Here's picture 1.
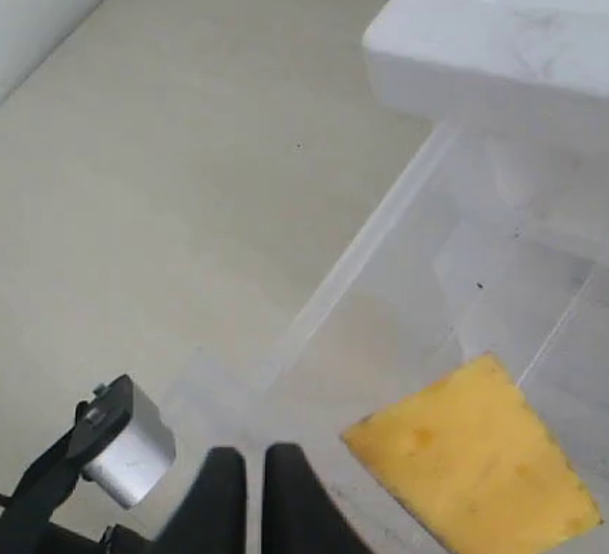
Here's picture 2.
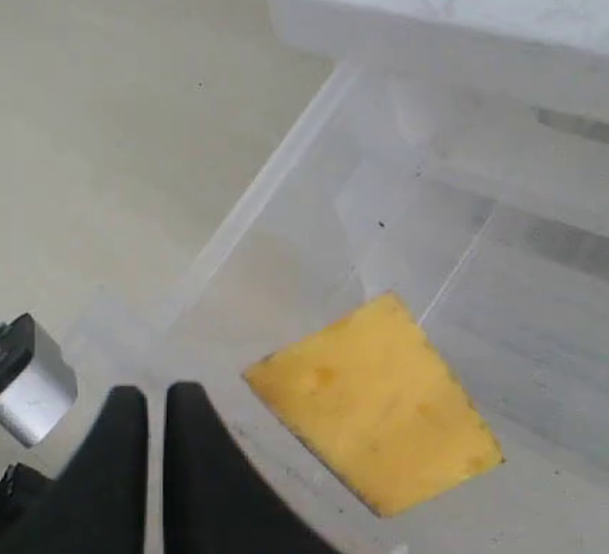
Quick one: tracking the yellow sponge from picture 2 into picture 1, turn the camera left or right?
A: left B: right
B
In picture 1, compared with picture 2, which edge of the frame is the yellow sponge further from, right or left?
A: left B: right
A
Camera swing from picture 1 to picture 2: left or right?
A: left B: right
B
